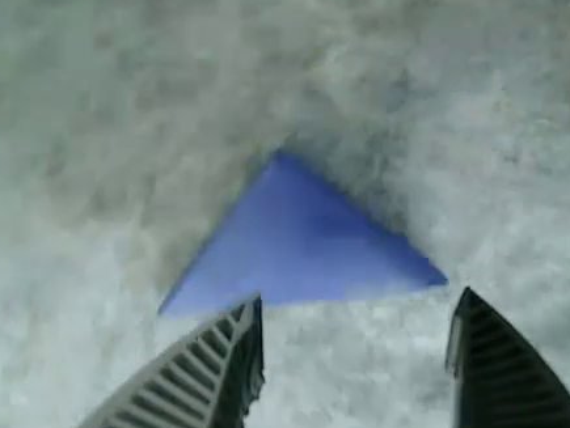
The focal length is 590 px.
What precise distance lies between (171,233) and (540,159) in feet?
0.282

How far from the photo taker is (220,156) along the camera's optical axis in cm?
13.5

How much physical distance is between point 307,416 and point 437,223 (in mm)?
60

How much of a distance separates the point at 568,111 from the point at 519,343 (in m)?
0.054

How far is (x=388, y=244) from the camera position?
0.134 m

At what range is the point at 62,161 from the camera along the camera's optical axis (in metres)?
0.138

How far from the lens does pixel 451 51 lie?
0.126m

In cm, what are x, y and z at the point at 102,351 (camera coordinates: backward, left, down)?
(-15.4, 4.6, 3.5)

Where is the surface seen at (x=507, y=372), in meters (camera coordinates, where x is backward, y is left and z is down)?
(-0.098, -0.037, 0.027)

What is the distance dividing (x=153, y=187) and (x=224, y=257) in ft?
0.075

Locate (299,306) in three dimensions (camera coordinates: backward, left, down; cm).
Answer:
(-14.1, -0.3, 2.2)

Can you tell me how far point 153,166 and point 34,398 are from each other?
73 millimetres

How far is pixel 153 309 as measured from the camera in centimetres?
14.9

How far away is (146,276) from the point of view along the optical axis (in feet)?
0.478

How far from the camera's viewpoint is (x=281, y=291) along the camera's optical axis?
13.8cm

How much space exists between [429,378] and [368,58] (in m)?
0.079

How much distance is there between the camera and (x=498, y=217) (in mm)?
135

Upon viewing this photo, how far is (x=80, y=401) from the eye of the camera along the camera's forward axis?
0.159 m
